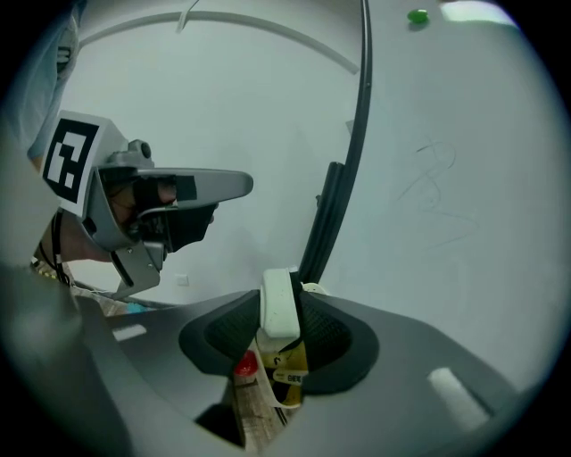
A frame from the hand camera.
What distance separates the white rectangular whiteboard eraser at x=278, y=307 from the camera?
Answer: 3.8 inches
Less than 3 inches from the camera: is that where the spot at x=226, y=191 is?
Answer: no
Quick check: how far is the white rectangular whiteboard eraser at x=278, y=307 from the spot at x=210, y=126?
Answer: 30.2 inches
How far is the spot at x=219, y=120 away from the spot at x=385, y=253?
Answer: 30.9 inches
